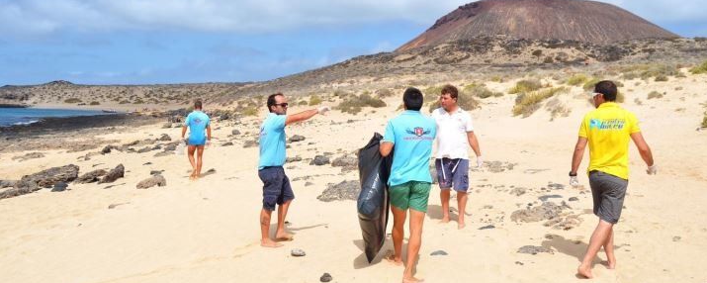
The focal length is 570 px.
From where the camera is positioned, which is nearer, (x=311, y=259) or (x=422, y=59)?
(x=311, y=259)

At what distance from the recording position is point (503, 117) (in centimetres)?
1730

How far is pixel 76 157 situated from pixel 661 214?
1611 cm

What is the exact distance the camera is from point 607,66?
31428 millimetres

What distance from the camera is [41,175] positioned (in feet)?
41.0

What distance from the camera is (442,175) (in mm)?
6572

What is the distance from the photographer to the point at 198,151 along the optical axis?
11.3m

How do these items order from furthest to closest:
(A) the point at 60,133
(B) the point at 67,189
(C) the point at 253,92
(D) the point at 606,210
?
(C) the point at 253,92
(A) the point at 60,133
(B) the point at 67,189
(D) the point at 606,210

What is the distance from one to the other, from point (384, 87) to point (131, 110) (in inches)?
1636

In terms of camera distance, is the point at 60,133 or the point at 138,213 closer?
the point at 138,213

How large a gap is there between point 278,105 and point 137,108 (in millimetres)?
66143

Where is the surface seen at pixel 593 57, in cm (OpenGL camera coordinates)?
(2096, 729, -4938)

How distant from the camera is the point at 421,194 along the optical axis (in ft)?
15.9

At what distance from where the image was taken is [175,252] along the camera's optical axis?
6.58 metres

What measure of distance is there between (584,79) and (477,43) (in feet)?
127

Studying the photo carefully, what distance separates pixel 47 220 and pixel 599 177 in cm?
801

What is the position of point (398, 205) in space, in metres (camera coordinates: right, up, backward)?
(0.39, -0.55, -4.91)

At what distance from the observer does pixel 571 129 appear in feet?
45.3

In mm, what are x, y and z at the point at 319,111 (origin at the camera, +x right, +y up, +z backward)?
(-330, 297, -5579)

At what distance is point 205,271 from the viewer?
574 cm

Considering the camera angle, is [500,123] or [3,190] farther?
[500,123]

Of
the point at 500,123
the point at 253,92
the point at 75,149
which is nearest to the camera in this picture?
the point at 500,123

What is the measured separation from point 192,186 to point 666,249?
791 cm
